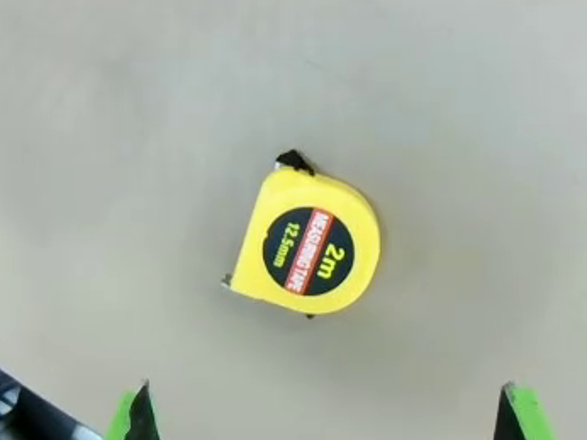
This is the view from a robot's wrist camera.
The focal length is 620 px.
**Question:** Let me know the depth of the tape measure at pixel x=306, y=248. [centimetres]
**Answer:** around 25.7 cm

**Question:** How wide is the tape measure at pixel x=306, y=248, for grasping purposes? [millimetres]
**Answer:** around 57 mm

